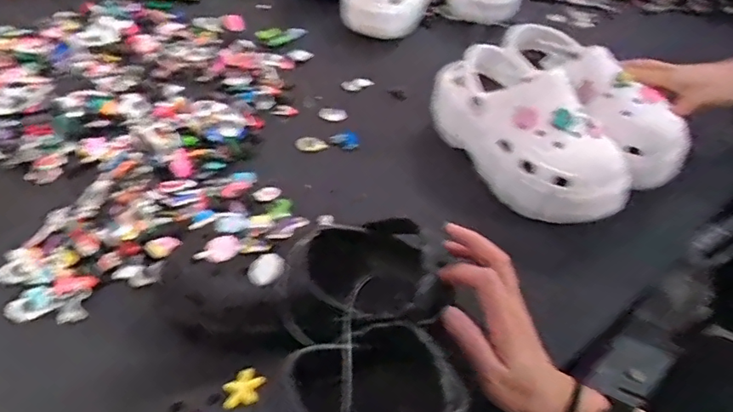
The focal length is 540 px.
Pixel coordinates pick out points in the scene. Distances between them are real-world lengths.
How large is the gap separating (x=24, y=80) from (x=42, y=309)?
0.364m

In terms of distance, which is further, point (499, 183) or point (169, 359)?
point (499, 183)

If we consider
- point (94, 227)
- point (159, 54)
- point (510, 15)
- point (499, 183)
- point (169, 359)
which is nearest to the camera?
point (169, 359)

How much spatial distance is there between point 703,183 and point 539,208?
0.711ft

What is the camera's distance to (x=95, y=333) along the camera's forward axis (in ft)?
1.589

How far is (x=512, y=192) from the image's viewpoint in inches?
22.39

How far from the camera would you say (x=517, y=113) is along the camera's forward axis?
566mm

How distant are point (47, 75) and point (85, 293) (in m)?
0.387

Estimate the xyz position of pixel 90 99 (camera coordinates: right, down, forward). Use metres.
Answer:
(-0.349, -0.135, 0.678)

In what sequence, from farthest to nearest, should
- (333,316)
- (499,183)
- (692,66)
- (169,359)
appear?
(692,66) > (499,183) > (169,359) > (333,316)

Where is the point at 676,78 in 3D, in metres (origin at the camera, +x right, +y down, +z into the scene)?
(0.362, -0.148, 0.626)

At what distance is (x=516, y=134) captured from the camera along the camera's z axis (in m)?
0.562

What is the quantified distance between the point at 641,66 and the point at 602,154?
14.7 centimetres

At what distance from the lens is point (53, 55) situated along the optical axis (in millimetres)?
724

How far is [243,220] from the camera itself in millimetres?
456

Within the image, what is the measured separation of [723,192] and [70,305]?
0.699 meters

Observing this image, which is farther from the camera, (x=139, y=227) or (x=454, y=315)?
(x=139, y=227)

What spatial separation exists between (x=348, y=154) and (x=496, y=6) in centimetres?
40.3

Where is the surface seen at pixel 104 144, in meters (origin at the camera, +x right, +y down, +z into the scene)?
(-0.311, -0.073, 0.637)

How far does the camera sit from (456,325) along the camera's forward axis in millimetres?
413

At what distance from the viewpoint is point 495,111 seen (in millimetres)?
578

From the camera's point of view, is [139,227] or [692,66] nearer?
[139,227]

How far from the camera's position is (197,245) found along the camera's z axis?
432 mm
